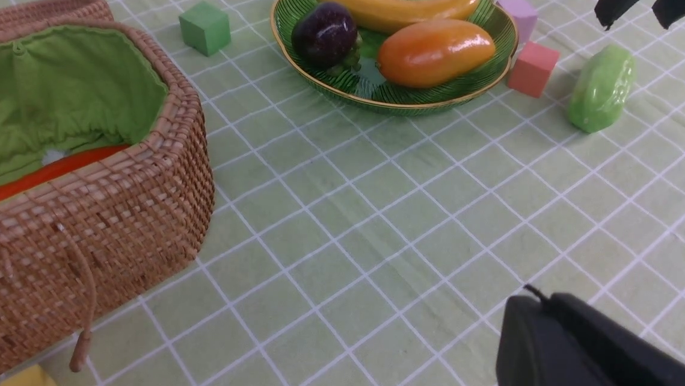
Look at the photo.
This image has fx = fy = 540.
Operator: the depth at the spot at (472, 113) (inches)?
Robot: About 22.3in
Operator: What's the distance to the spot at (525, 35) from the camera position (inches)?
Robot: About 23.2in
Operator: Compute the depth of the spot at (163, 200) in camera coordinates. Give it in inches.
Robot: About 13.1in
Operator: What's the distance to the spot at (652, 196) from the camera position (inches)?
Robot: About 20.2in
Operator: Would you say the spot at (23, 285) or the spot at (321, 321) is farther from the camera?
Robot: The spot at (321, 321)
